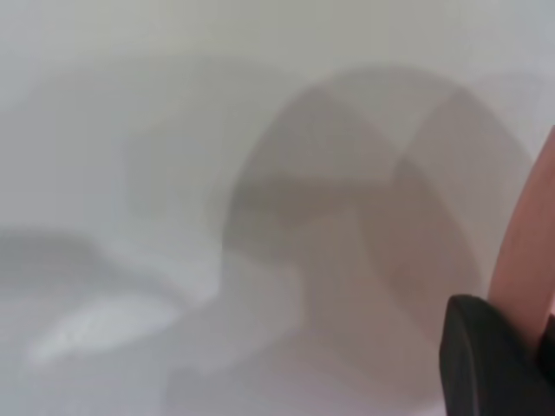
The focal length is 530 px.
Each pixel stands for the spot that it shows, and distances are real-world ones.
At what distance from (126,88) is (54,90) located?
2.1 centimetres

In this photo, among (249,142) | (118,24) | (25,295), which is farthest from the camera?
(249,142)

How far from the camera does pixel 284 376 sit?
7.25 inches

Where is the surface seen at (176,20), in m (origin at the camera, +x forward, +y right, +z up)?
(0.179, -0.036, 0.065)

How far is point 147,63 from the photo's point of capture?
0.566ft

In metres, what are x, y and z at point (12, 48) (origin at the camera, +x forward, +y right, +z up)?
(0.152, -0.077, 0.047)

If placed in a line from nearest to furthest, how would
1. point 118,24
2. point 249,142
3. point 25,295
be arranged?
point 25,295
point 118,24
point 249,142

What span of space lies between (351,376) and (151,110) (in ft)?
0.390

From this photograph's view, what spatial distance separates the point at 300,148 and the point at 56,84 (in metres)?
0.085

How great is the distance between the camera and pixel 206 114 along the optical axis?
7.14 inches

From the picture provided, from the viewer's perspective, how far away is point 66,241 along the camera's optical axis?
0.154m

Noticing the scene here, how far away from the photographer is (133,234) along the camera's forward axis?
16.4cm

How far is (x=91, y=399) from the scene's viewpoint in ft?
0.500

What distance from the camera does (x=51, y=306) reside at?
150mm

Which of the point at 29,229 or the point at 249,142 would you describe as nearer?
the point at 29,229

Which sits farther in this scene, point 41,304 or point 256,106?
point 256,106

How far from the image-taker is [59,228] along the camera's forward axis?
153 millimetres

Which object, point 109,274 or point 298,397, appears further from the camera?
point 298,397

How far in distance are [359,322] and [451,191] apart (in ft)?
0.261

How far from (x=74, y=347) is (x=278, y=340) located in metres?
0.067

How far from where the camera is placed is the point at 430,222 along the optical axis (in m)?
0.231

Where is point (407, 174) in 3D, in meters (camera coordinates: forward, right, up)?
(0.228, 0.053, 0.017)

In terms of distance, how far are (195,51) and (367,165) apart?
0.081 metres
